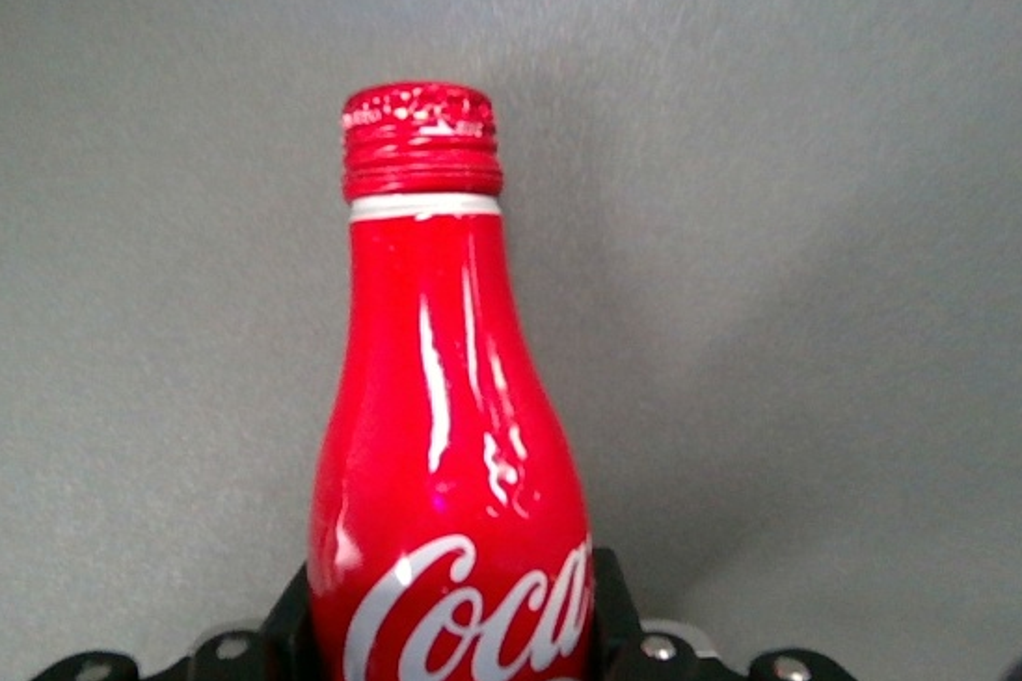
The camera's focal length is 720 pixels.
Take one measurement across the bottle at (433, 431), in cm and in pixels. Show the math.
Physical size ~ 3.8 cm
Edge pixels: (326, 431), (561, 431)
Apparent size = 561 - 326 = 235 px
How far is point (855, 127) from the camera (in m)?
0.151
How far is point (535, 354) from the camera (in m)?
0.157
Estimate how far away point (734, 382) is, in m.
0.155
